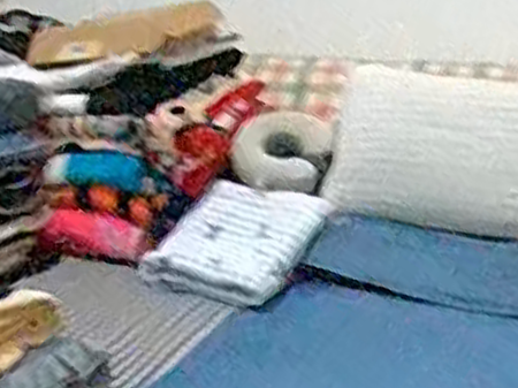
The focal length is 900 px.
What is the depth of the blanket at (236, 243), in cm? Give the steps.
Edge pixels: (139, 271), (331, 205)
Physical span ~ 42.0 cm
Span in pixels = sqrt((331 - 139)**2 + (271 - 205)**2) = 203 px
Depth = focal length * physical span / span in pixels = 900 * 42.0 / 203 = 186.2 cm
